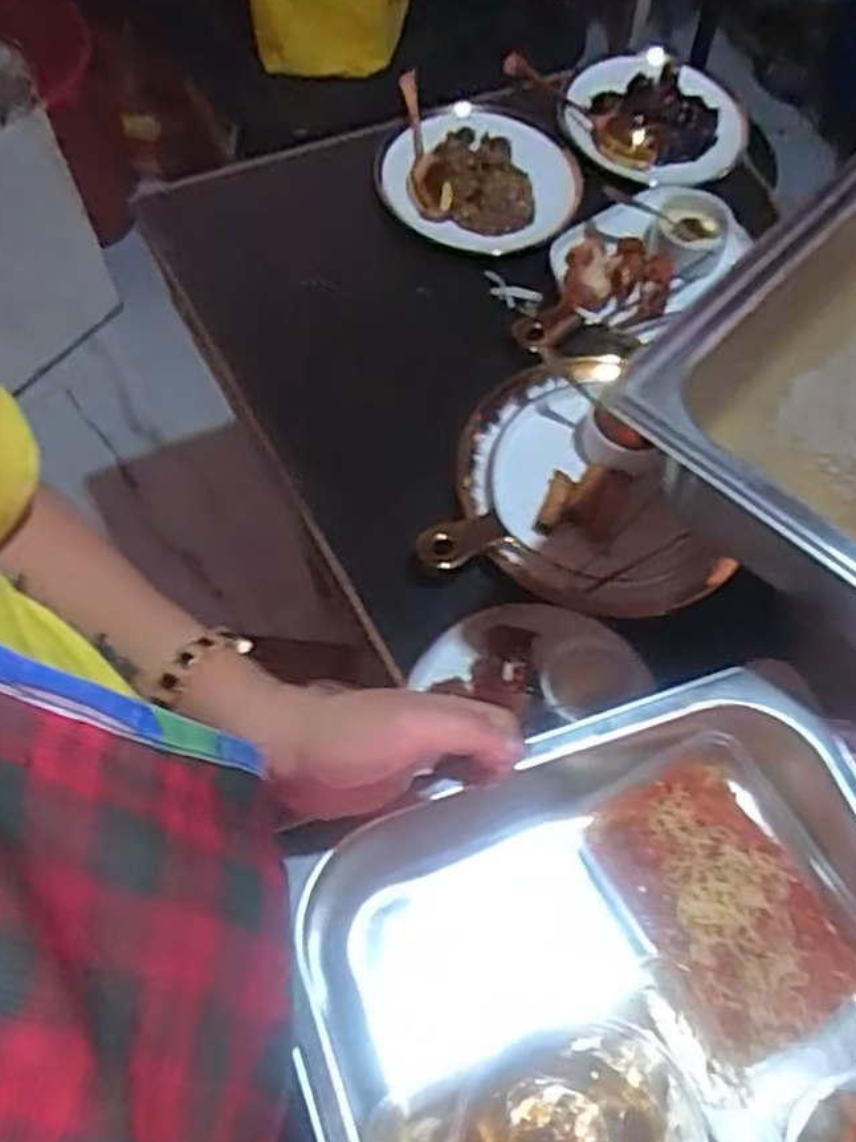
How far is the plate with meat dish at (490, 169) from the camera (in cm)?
92.6
